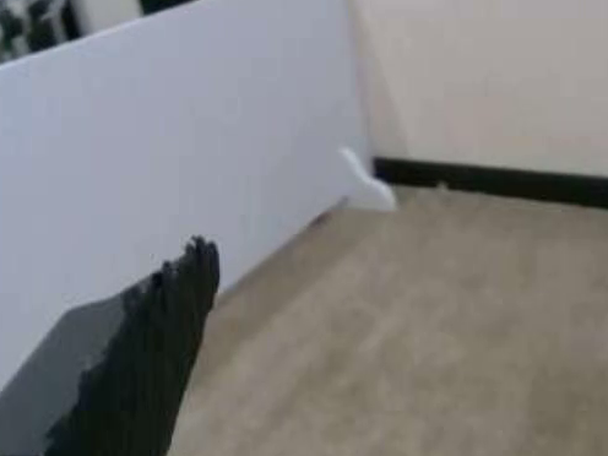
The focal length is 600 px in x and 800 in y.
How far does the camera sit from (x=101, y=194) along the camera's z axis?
1.02 metres

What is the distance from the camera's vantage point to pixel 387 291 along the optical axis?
1.07 metres

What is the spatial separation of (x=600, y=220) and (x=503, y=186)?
0.22 metres

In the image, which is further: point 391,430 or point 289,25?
point 289,25

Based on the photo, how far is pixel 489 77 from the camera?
1.17 m

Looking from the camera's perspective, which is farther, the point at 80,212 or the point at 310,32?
the point at 310,32

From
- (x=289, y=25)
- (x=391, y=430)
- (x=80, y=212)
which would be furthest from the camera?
(x=289, y=25)

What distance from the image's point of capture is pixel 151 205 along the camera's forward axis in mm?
1083

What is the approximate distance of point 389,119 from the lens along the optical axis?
1.40m

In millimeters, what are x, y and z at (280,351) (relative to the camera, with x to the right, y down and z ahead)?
(-35, 153, 1014)

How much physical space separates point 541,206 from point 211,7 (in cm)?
69.0

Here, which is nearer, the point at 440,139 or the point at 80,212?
the point at 80,212

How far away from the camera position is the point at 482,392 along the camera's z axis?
79.2 cm

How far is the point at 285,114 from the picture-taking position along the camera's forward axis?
4.171ft

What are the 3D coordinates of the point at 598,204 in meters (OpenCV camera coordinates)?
(0.565, -0.037, 1.077)

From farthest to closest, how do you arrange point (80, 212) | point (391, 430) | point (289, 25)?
point (289, 25) > point (80, 212) > point (391, 430)

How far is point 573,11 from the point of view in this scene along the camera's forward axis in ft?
3.27

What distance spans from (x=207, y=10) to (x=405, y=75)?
0.43m

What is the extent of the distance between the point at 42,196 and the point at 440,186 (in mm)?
786

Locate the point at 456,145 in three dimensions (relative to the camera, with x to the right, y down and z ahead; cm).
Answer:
(33.4, -13.7, 128.0)

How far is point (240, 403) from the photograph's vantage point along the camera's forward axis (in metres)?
0.94

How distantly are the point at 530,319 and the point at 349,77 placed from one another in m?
0.67

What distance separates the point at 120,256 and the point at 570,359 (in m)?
0.72
